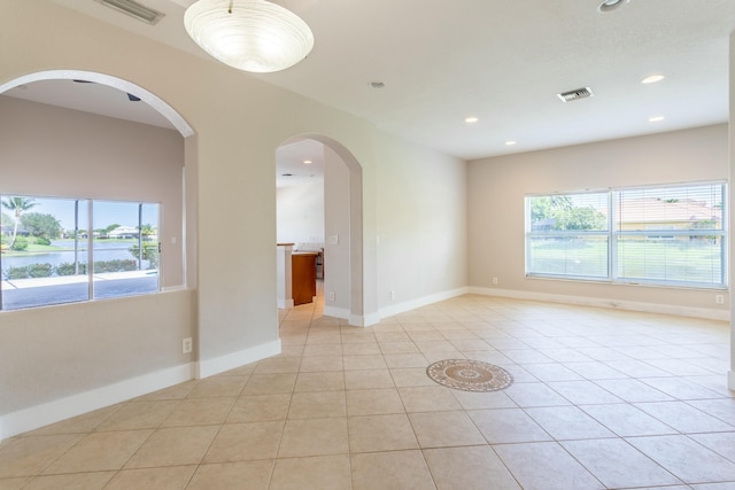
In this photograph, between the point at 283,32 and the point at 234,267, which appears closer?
the point at 283,32

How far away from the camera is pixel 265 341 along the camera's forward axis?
3.49 m

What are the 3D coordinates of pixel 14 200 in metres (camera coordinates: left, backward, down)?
(4.58, -4.29, -0.58)

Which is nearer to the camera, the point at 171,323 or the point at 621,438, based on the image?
the point at 621,438

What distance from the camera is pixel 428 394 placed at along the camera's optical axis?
2.68m

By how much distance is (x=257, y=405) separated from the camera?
251 cm

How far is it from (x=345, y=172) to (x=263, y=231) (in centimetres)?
210

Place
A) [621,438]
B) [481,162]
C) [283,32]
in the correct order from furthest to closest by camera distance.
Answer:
[481,162]
[621,438]
[283,32]

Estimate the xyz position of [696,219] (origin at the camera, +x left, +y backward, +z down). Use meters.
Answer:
(-5.08, -5.12, -0.39)

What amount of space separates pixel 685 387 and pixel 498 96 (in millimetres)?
3277

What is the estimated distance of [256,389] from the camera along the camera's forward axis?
2775mm

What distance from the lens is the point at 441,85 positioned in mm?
3510

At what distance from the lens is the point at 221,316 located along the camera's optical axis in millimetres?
3109

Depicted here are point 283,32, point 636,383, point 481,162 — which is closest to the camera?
point 283,32

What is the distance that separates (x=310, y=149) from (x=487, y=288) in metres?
4.59

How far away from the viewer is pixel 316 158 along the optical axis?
22.9ft

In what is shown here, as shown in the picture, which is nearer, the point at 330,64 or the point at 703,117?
the point at 330,64

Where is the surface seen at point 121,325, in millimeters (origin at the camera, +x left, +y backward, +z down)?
(1938, -2605, 632)

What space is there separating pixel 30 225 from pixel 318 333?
4.23 meters

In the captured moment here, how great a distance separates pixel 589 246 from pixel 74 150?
826cm

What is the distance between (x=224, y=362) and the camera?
3.14 metres

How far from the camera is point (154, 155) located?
17.1 ft

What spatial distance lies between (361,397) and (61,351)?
7.10 ft
